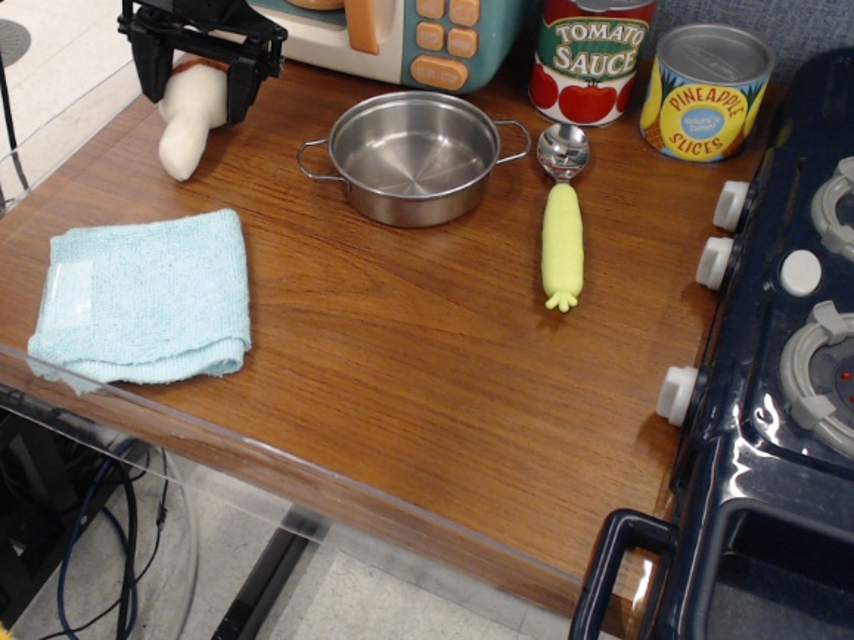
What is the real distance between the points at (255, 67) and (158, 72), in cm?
6.8
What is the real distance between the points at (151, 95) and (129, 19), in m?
0.05
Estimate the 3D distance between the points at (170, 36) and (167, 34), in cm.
0.2
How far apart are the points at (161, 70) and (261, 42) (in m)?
0.07
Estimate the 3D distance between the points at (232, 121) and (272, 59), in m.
0.05
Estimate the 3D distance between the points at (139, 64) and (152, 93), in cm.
2.1
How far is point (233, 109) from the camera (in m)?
0.54
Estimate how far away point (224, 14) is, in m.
0.51
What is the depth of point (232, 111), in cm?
54.5
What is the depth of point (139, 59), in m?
0.53
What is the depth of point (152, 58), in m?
0.53
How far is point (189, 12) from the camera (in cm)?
50.5
